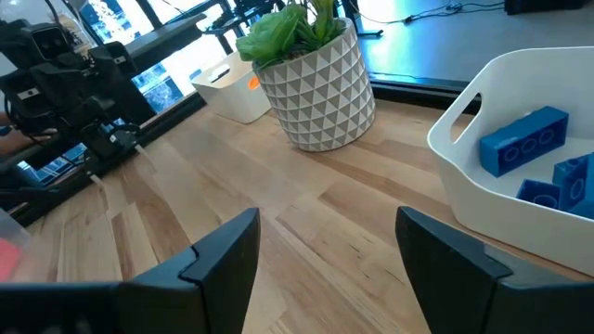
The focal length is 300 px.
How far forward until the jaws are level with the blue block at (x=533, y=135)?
around 139 mm

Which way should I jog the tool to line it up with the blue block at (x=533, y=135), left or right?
right

